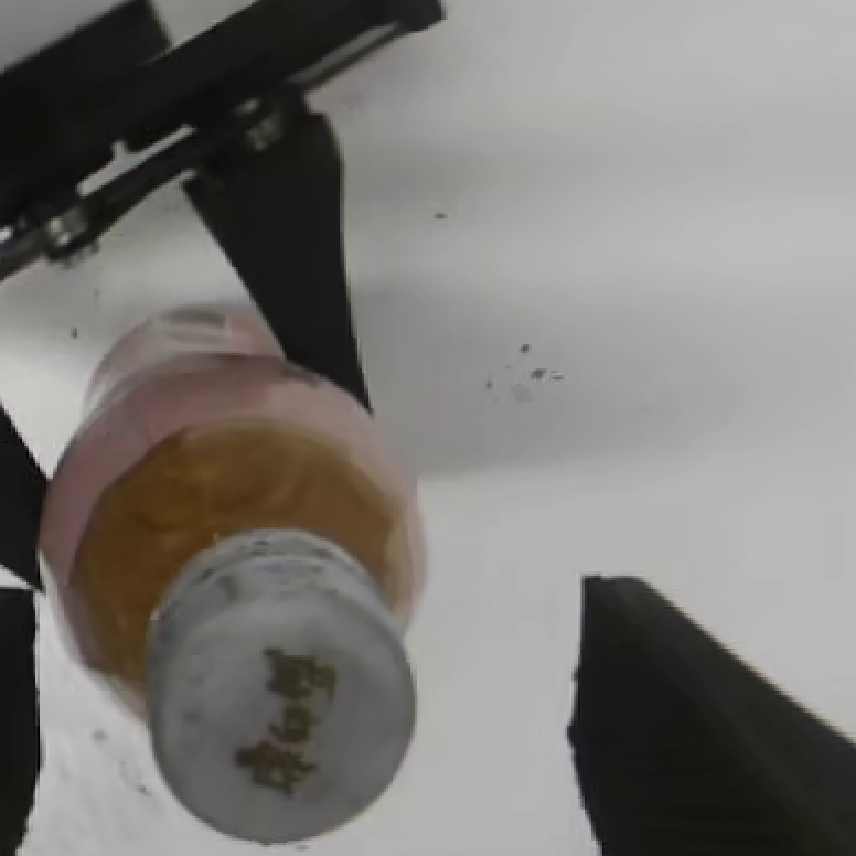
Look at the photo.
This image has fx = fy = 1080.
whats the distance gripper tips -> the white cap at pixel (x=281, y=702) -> About 0.2 inches from the white cap at pixel (x=281, y=702).
